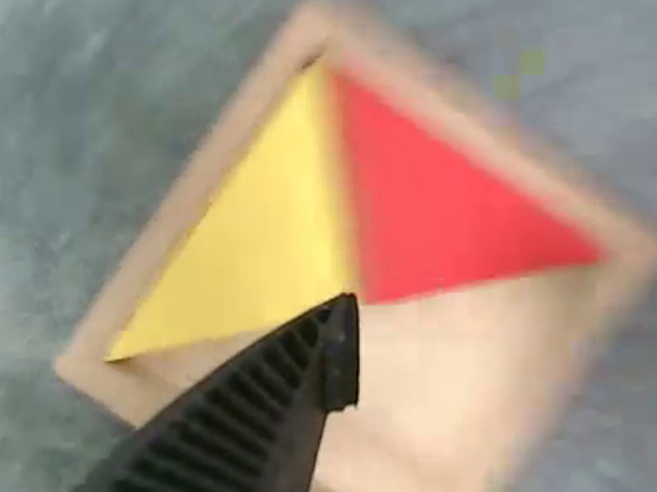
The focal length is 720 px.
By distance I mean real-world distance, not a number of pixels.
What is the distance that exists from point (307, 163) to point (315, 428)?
9.7cm

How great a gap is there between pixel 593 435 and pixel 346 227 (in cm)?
9.1

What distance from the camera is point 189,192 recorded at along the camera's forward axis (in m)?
0.20

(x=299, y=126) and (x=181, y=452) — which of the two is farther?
(x=299, y=126)

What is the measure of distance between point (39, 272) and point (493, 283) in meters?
0.12

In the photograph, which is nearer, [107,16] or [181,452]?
[181,452]

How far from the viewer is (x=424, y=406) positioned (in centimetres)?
20.2

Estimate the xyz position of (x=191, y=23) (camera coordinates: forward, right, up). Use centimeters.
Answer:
(19.3, -3.6, 5.9)

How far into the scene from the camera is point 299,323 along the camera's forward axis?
117 mm

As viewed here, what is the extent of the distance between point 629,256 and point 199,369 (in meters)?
0.12

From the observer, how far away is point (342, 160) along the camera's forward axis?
194 millimetres

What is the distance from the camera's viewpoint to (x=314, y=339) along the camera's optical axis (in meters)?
0.12

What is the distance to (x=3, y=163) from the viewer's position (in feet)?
0.67

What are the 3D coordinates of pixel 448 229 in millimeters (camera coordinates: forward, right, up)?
(192, 32, 4)

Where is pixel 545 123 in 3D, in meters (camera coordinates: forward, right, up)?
(0.190, 0.059, 0.033)

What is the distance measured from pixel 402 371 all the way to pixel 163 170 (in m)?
0.09

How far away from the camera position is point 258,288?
0.658 feet

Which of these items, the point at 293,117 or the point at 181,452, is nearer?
the point at 181,452

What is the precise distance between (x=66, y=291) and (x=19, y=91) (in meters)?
0.06

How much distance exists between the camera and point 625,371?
0.647ft

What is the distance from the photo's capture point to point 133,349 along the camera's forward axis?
0.20 metres
